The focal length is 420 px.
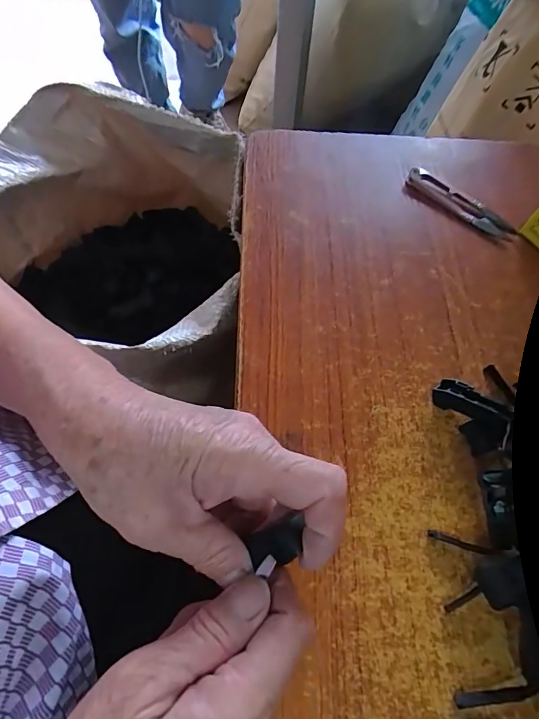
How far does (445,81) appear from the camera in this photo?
82.3 cm

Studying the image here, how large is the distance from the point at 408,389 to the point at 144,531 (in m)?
0.19

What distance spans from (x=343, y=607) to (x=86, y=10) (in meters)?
2.22

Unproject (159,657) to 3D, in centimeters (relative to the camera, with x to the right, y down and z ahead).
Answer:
(-4.0, 10.8, 15.3)

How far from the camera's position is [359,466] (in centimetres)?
26.2

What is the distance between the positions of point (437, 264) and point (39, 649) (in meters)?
0.39

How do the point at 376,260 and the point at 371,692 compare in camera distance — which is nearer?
the point at 371,692

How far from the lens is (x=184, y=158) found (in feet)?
1.48

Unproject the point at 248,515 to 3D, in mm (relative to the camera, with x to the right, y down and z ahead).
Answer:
(-10, 78, 210)

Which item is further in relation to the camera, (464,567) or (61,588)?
(61,588)

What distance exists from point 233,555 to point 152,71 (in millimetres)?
1106

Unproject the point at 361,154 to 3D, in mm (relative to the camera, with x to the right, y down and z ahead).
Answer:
(85, -187, 384)

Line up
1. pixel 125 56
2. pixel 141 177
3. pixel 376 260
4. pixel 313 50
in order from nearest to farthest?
pixel 376 260, pixel 141 177, pixel 125 56, pixel 313 50

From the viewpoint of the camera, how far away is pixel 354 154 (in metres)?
0.39

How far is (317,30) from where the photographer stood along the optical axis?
93.6 cm

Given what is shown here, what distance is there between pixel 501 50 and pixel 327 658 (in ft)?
2.08

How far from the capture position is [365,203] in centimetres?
36.5

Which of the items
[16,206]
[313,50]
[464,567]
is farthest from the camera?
[313,50]

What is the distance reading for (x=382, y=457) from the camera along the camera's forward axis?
265 millimetres

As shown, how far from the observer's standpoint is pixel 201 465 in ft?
0.54

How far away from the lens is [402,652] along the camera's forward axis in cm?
21.9

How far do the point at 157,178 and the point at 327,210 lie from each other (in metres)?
0.28

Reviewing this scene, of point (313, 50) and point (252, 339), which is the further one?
point (313, 50)
